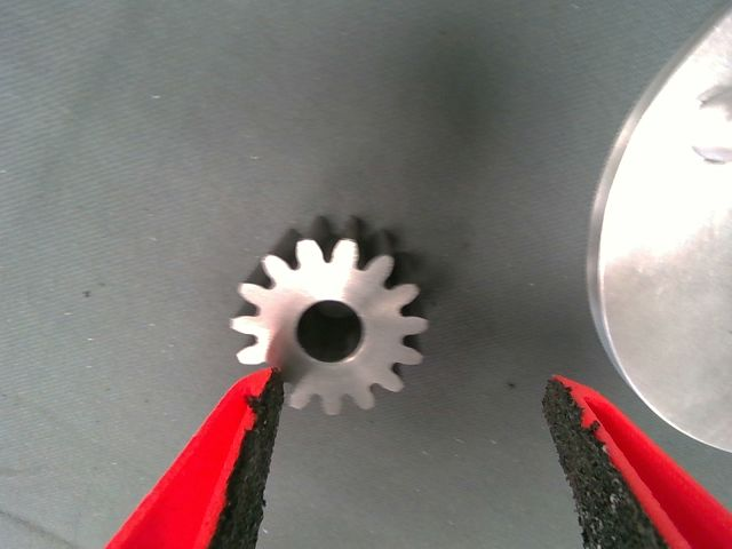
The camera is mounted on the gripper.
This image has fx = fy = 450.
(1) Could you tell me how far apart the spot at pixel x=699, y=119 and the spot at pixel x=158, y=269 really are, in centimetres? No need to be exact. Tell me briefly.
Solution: About 13 centimetres apart.
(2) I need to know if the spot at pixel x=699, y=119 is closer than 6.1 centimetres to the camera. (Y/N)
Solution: N
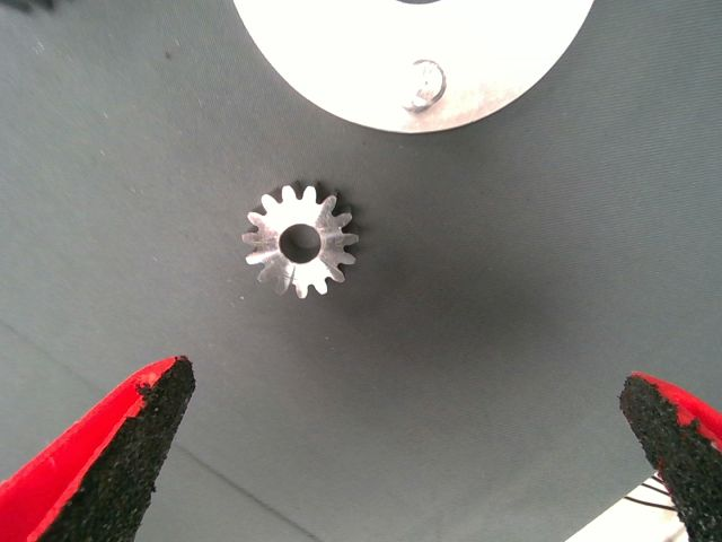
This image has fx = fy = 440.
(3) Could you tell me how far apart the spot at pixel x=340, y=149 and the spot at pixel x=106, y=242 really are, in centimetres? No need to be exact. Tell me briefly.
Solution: About 10 centimetres apart.
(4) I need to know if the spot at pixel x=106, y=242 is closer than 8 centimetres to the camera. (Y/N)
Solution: N
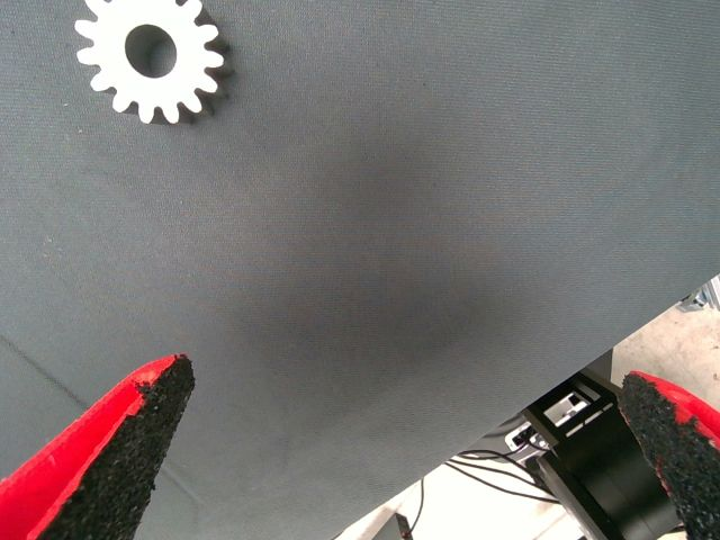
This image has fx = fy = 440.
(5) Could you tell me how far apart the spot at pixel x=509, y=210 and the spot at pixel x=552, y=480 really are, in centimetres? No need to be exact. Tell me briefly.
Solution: About 42 centimetres apart.
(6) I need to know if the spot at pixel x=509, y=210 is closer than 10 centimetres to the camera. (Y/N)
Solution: N
